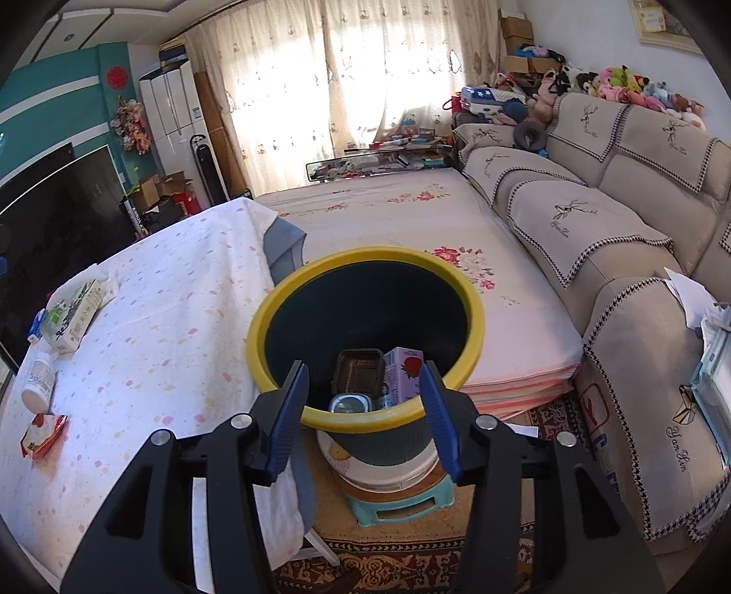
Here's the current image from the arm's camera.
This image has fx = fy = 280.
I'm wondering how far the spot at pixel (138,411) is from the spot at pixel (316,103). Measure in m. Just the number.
2.780
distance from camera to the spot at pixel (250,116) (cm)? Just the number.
216.3
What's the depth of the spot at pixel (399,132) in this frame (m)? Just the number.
2.271
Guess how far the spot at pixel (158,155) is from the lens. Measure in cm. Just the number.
179.7
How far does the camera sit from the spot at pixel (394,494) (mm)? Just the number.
392
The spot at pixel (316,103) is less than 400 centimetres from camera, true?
Yes
